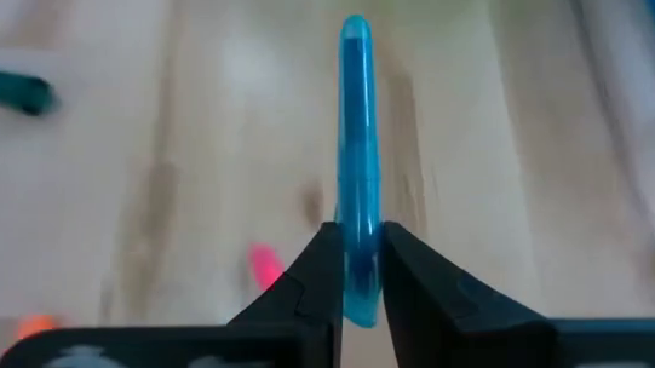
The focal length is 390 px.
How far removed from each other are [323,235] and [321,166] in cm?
8.2

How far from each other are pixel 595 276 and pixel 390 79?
0.400ft

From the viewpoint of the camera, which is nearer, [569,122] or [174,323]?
[174,323]

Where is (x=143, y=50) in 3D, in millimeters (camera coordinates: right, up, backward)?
(-92, 67, -196)

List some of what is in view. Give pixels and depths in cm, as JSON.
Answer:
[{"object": "slim translucent light-blue marker", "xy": [357, 142], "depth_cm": 10.6}]

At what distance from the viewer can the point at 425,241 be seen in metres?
0.164

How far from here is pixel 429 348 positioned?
6.9 cm

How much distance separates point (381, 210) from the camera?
168 millimetres

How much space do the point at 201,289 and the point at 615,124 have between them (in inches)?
7.82

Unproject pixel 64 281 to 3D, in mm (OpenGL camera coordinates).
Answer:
(-106, -39, -160)

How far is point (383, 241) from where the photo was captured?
0.098m

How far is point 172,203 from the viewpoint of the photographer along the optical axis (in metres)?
0.170

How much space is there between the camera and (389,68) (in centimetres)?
19.1

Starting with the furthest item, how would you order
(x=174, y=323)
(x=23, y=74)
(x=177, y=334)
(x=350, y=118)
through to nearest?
(x=23, y=74) > (x=174, y=323) > (x=350, y=118) > (x=177, y=334)

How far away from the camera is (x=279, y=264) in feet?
0.529

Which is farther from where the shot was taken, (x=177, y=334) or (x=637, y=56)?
(x=637, y=56)

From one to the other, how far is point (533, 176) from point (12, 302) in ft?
0.729

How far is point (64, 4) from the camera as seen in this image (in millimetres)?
205
